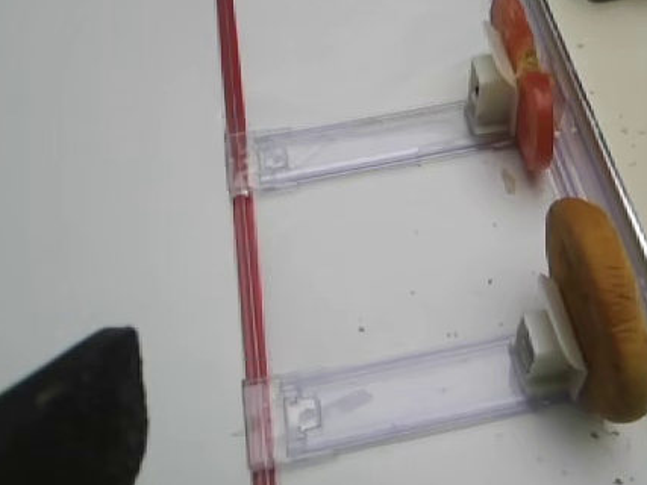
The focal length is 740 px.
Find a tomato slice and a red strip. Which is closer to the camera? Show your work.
Tomato slice: pixel (540, 96), depth: about 33.9 cm
Red strip: pixel (244, 212), depth: about 38.5 cm
Compare the depths: 33.9 < 38.5
Answer: tomato slice
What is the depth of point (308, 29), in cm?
45.1
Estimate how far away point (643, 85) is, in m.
0.41
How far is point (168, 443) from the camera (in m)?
0.33
